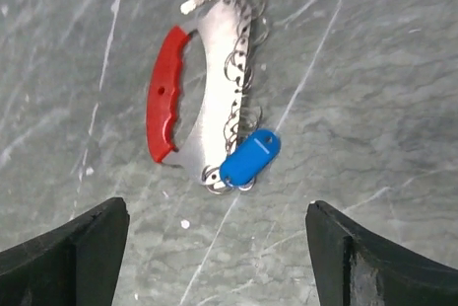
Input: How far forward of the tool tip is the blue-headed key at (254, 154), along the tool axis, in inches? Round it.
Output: 4
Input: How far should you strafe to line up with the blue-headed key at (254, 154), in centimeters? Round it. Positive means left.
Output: -2
